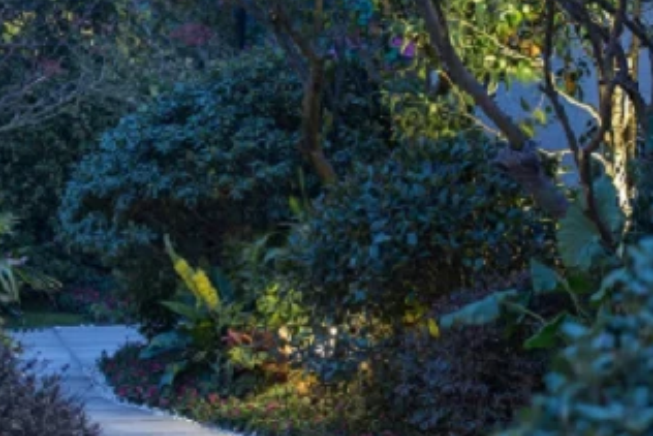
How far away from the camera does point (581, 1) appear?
982 cm

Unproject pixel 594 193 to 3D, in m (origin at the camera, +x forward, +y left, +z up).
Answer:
(9.59, -1.55, 0.14)

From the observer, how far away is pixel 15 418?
705 centimetres

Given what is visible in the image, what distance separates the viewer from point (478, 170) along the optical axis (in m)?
11.5

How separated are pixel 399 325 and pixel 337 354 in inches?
22.8

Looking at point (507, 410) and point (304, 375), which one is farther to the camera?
point (304, 375)

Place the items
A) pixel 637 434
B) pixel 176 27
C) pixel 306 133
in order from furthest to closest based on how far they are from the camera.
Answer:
1. pixel 176 27
2. pixel 306 133
3. pixel 637 434

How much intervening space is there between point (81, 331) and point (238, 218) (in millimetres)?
6414

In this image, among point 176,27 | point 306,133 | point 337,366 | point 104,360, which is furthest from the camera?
point 176,27

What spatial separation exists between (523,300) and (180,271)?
5.18 m

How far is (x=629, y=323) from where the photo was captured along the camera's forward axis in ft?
10.4

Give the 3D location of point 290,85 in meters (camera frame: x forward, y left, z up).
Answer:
(15.36, 0.34, 1.23)

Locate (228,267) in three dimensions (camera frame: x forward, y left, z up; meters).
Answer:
(15.81, 0.94, -0.48)

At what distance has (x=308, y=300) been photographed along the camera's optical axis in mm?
12169

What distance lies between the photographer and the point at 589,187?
893 cm

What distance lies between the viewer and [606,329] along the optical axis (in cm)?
340

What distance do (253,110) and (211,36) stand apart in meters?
6.87

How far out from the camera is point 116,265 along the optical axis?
16.9 meters

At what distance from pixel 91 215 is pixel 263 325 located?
9.79ft

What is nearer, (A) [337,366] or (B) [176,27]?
(A) [337,366]

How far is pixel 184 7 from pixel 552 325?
1218 cm

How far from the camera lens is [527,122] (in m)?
12.1

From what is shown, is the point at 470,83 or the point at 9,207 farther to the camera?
the point at 9,207
